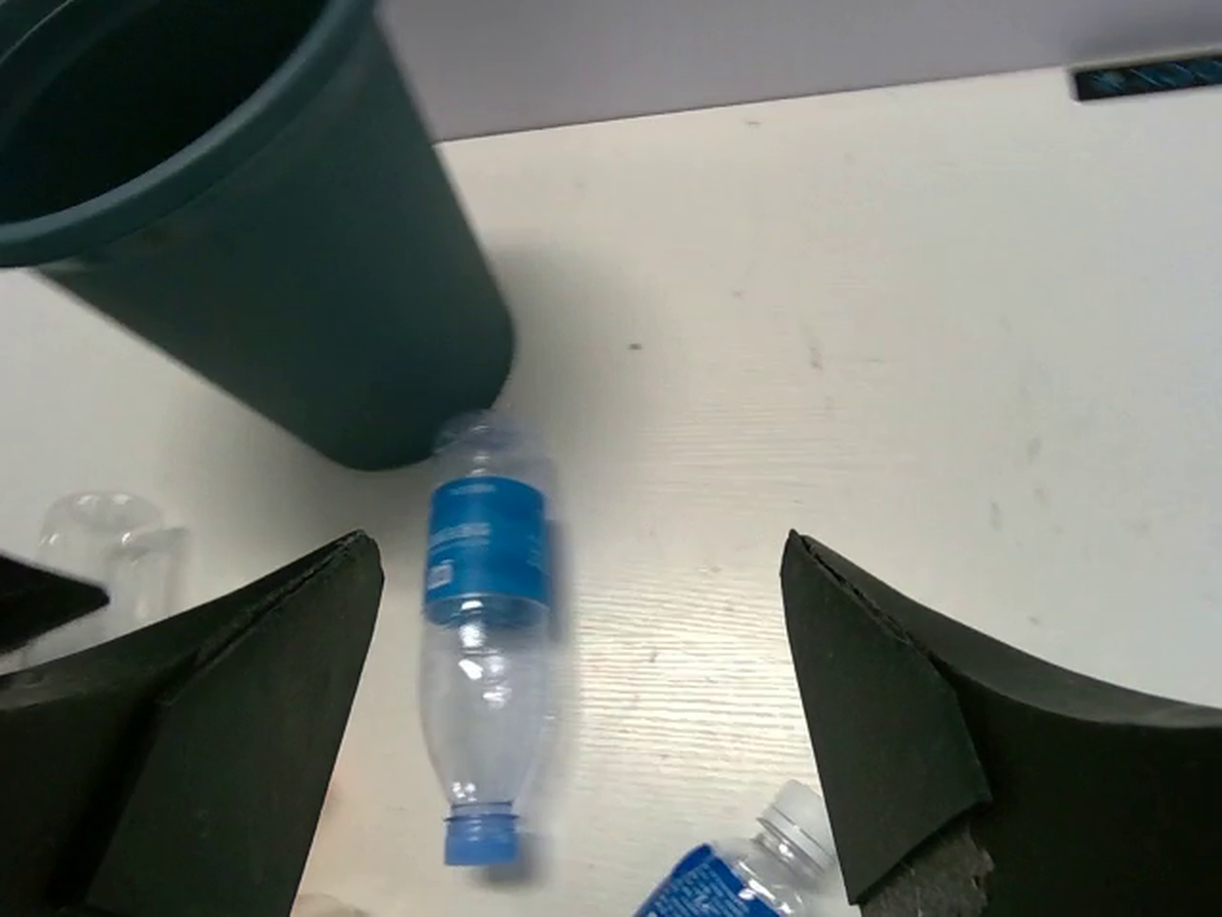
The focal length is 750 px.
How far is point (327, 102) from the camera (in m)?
0.281
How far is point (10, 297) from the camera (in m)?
0.685
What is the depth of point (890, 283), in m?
0.452
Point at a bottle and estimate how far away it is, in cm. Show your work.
Pixel: (485, 660)
Opposite edges: (484, 413), (484, 864)
Size in the image = 864 − 413 = 451 px
True size ≈ 23.4 cm
Depth = focal length × true size ÷ size in the image = 750 × 23.4 ÷ 451 = 38.9 cm
